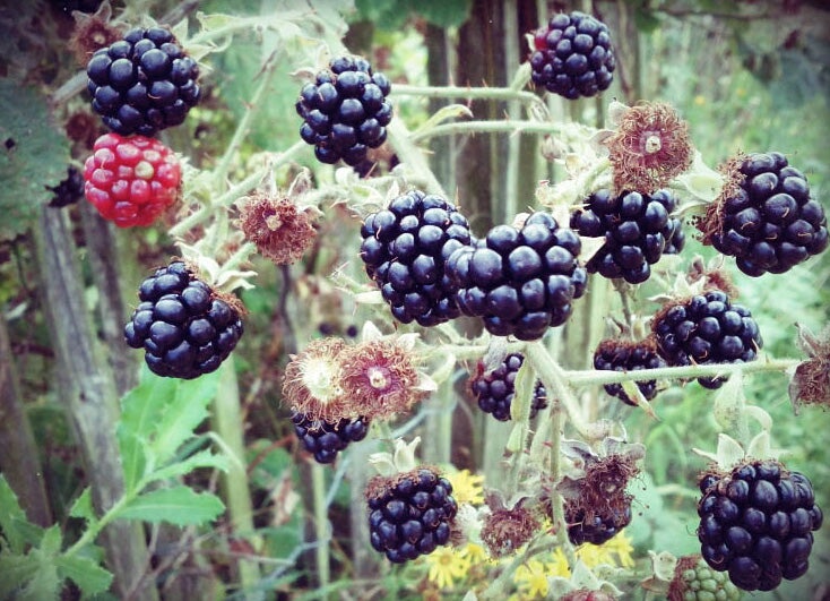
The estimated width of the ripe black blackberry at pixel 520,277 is 2 centimetres.
